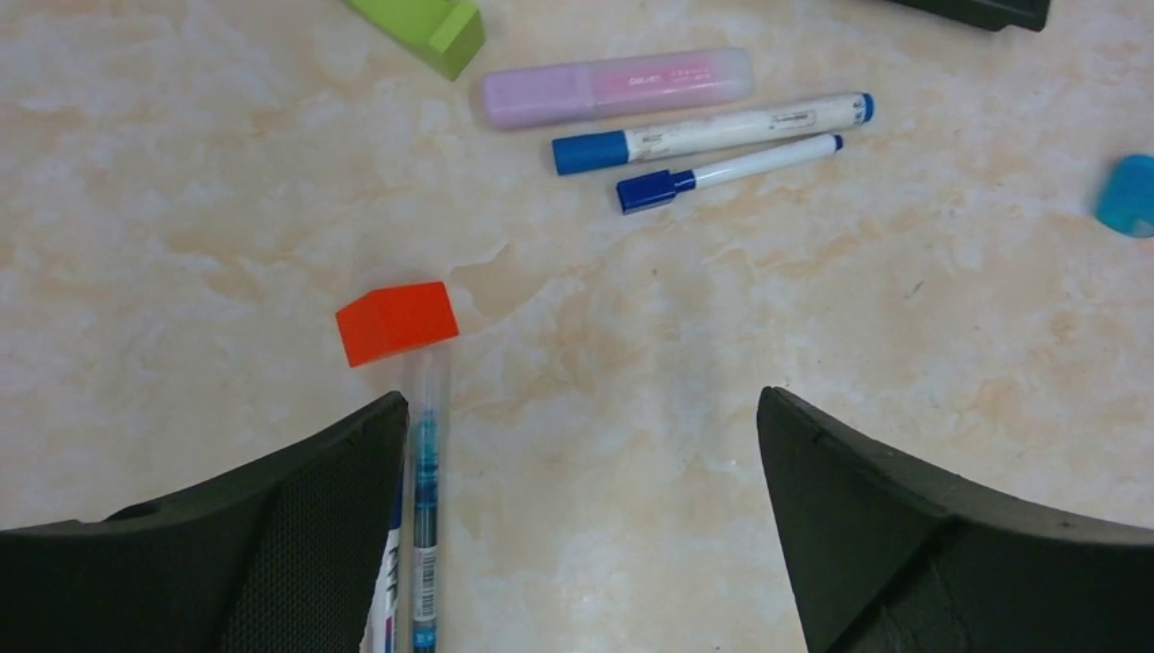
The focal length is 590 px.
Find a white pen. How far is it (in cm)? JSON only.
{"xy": [583, 153], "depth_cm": 24.8}
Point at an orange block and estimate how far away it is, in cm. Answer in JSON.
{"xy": [398, 319], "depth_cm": 23.5}
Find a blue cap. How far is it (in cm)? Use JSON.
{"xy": [1127, 197], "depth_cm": 26.3}
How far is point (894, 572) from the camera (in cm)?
8.3
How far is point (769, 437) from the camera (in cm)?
13.8
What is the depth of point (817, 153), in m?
0.261
